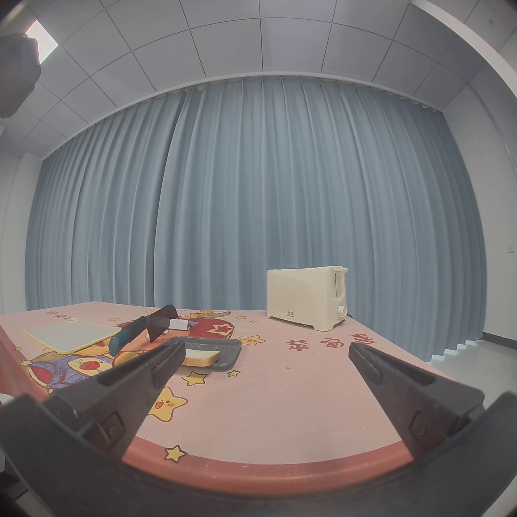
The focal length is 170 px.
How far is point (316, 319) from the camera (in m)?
0.417
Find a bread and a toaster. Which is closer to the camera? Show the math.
Bread: pixel (195, 358), depth ≈ 21.6 cm
Toaster: pixel (310, 295), depth ≈ 43.4 cm
Depths: 21.6 < 43.4
Answer: bread
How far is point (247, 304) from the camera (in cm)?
112.5
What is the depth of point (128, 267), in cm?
114.0
